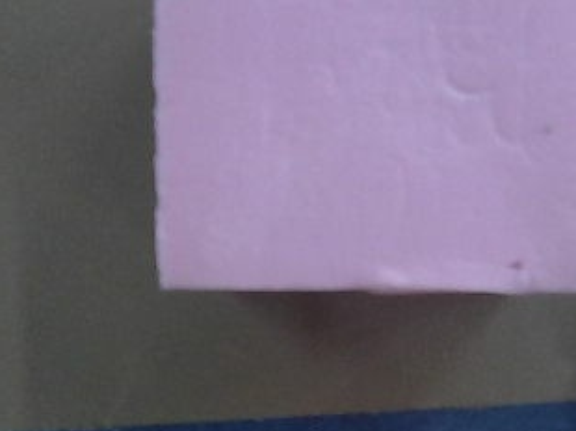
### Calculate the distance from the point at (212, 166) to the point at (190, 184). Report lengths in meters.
0.004 m.

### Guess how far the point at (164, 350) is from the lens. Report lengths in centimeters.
17.0 cm.

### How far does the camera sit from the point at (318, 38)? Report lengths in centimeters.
11.4 cm.

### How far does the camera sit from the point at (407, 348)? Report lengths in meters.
0.169 m.

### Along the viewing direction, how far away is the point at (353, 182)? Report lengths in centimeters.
11.3 cm.

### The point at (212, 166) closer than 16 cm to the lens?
Yes.

